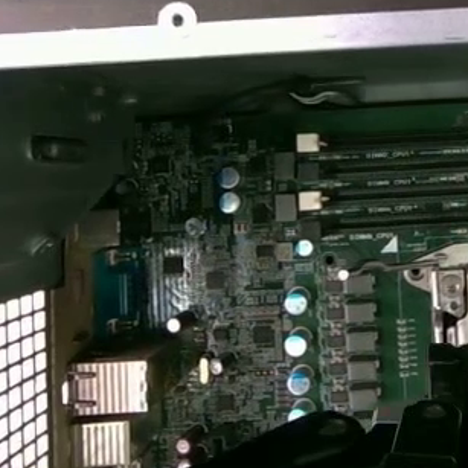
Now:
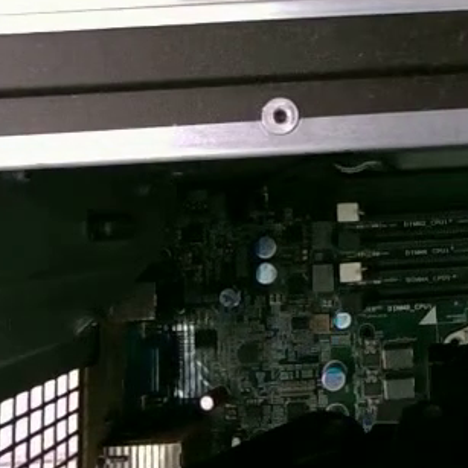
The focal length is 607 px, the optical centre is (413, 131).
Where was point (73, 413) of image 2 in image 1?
[40, 332]
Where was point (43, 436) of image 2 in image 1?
[7, 351]
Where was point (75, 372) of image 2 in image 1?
[40, 294]
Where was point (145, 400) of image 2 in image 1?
[115, 323]
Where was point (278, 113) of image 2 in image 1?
[175, 18]
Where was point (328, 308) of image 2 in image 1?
[291, 237]
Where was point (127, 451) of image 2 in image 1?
[94, 368]
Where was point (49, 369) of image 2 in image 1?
[12, 289]
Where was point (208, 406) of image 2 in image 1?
[175, 328]
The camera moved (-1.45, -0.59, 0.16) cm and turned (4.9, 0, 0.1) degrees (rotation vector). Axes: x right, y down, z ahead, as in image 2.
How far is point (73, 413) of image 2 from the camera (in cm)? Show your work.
Same point in image 1: (40, 332)
Lens distortion: too large to triangulate
Depth ≈ 17.6 cm
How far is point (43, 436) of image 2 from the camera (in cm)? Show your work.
Same point in image 1: (7, 351)
Lens distortion: too large to triangulate
Depth ≈ 16.1 cm
